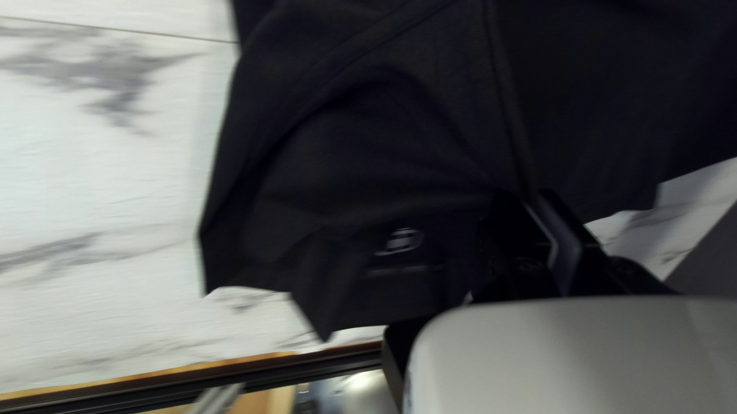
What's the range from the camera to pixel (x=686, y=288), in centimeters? It's roughly 56.0 cm from the lens.
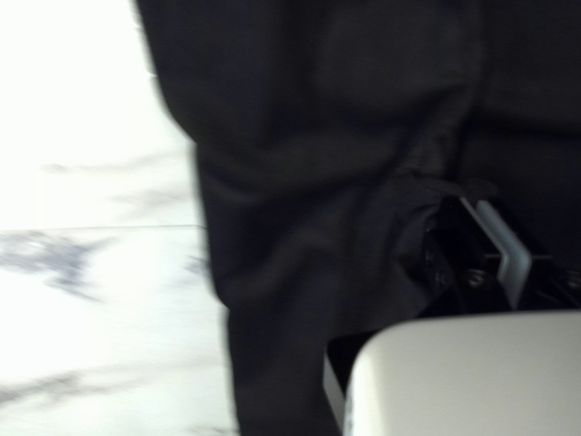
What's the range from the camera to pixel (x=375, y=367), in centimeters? It's roughly 7.3 cm from the lens.
